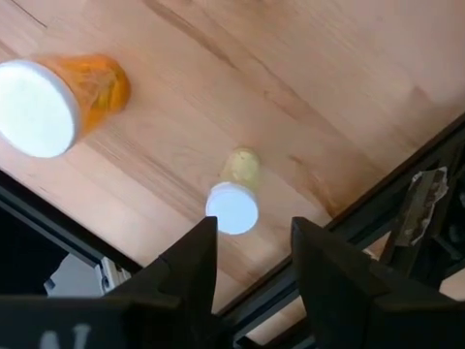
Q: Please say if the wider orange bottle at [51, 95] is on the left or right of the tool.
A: Left, that's it.
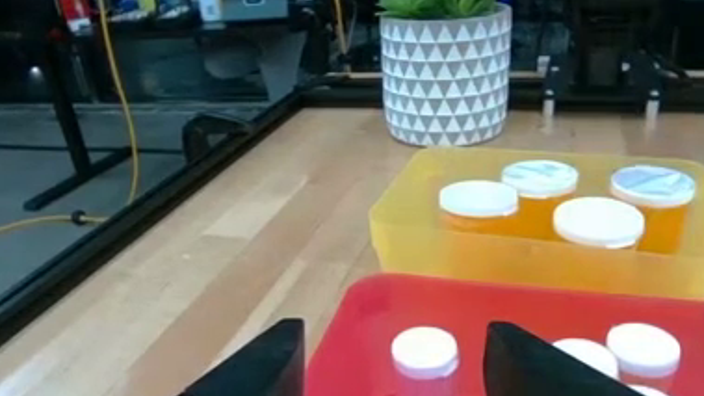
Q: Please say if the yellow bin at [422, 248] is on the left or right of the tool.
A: Right, that's it.
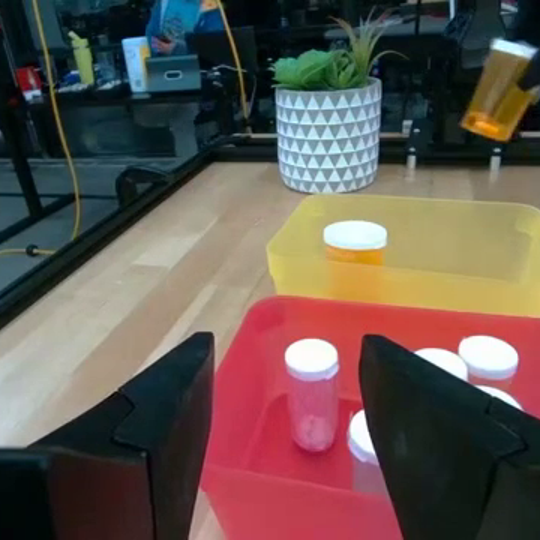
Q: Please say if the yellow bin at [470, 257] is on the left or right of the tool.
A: Right, that's it.
